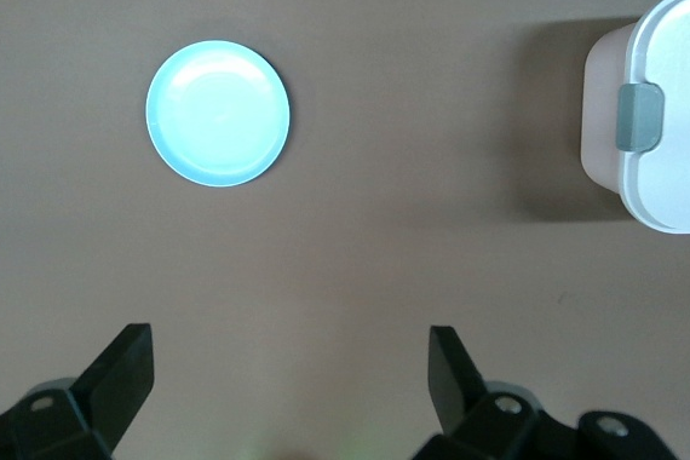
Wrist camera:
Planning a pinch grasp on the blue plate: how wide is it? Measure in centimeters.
about 18 cm
